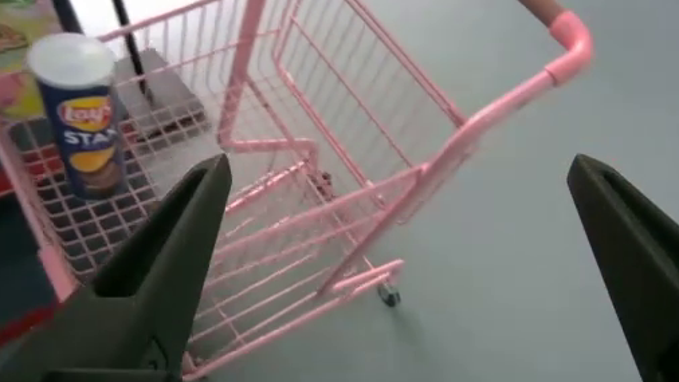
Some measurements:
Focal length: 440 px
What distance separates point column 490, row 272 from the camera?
approx. 1.379 m

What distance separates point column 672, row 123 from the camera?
approx. 1.942 m

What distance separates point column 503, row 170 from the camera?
approx. 1.559 m

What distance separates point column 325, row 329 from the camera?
approx. 1.188 m

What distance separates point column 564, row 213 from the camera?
approx. 1.545 m

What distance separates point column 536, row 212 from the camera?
approx. 1.517 m

